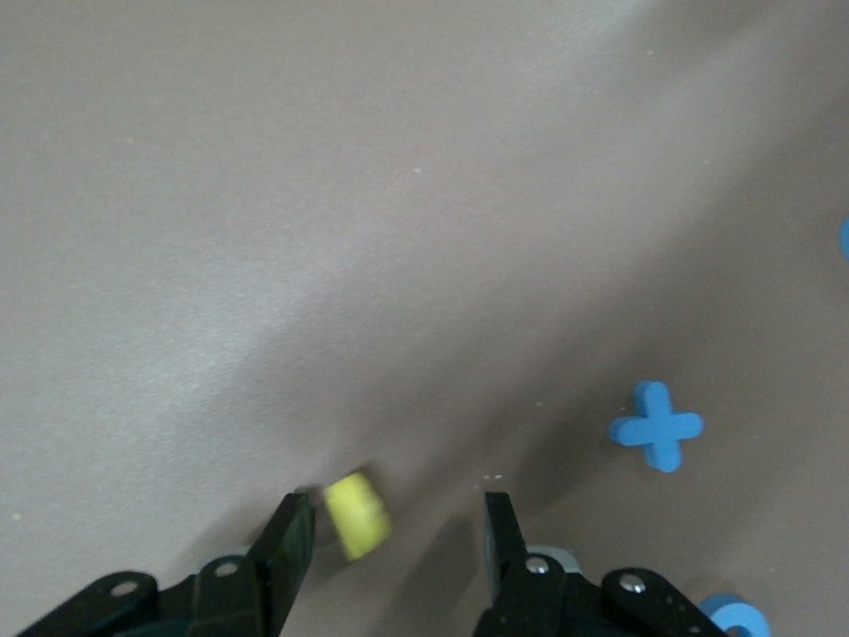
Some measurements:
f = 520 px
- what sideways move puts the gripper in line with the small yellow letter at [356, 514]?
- 11 millimeters left
